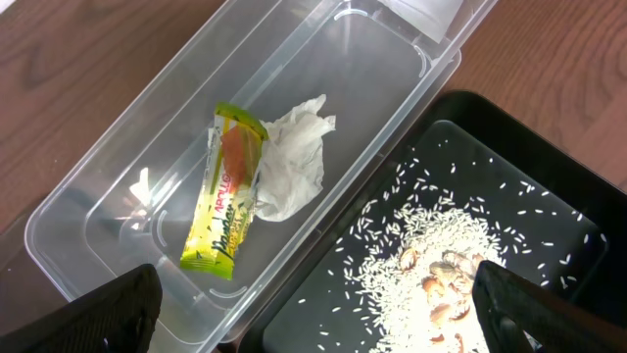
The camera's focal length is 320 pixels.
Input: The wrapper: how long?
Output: 12.8 cm
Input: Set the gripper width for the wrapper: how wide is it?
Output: 4.1 cm
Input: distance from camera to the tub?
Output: 23.7 cm
